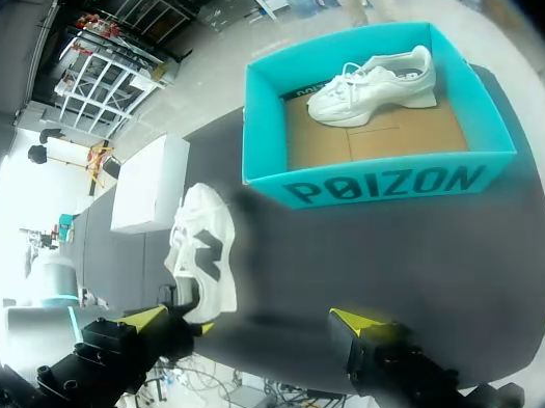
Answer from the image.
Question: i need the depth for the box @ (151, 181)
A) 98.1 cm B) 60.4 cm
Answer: B)

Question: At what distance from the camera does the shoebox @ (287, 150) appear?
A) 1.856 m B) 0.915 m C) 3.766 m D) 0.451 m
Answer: D)

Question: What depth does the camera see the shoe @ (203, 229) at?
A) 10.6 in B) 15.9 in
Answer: B)

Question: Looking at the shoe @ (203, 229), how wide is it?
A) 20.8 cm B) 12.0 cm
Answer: B)

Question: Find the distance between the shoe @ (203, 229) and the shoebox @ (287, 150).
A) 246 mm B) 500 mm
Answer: A)

